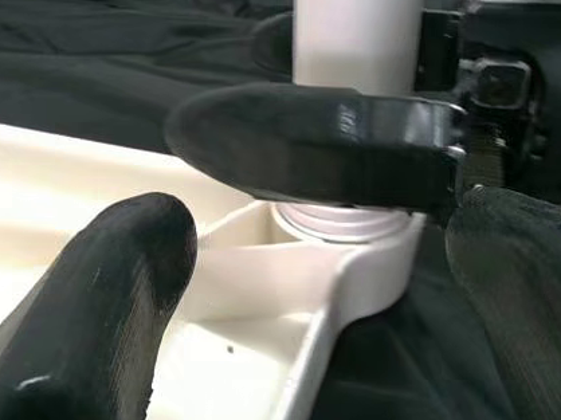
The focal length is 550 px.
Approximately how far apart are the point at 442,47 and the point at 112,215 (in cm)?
10.7

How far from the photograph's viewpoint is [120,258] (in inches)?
2.85

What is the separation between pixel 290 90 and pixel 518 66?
5.2cm

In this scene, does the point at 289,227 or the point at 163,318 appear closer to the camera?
the point at 163,318

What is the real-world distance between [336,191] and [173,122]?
1.54 inches

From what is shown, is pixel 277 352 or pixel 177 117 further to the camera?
pixel 277 352

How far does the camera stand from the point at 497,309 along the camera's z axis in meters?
0.084

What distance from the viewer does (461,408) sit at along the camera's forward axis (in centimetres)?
18.7

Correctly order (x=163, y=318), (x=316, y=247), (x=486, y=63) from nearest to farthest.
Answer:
(x=163, y=318) → (x=486, y=63) → (x=316, y=247)

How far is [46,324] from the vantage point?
0.060m

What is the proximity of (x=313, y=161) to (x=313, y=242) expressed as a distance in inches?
2.42

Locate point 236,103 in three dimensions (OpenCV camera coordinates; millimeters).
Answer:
(-9, -22, 112)

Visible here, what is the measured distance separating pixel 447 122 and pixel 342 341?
0.124 metres

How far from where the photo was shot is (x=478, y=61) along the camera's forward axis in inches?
4.96

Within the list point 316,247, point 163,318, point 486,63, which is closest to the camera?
point 163,318

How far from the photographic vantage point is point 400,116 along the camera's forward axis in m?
0.104

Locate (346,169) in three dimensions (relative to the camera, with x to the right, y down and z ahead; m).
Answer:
(0.013, -0.008, 0.108)

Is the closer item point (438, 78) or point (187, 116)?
point (187, 116)

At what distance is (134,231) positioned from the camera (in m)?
0.081

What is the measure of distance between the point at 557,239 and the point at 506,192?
0.065ft

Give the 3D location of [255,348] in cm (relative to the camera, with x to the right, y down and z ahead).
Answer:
(-0.8, 4.5, 18.2)

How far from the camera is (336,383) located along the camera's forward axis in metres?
0.193

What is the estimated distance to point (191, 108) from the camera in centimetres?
11.7
